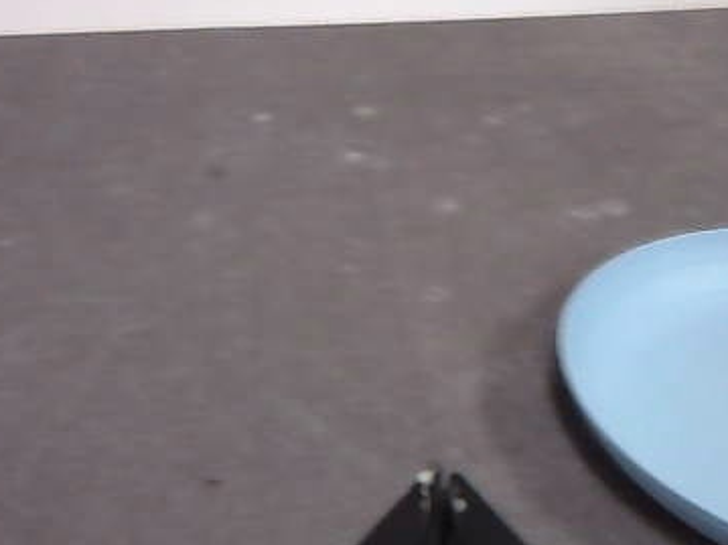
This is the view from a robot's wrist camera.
[request] Give me the range from the camera to point <708, 521>. Answer in mm.
[reply] 252 millimetres
[request] Give me the range from the camera to point <238, 473>. Answer in mm.
[reply] 304 millimetres
[request] Give me the range from the camera to point <556, 379>. Answer in mm.
[reply] 344 millimetres
[request] Give me the range from the camera to point <388, 505>. Answer in mm.
[reply] 289 millimetres
[request] Give me the range from the camera to point <674, 501>. Answer in mm.
[reply] 260 millimetres
[request] Give me the range from the camera to point <295, 75>. Answer in mm.
[reply] 654 millimetres
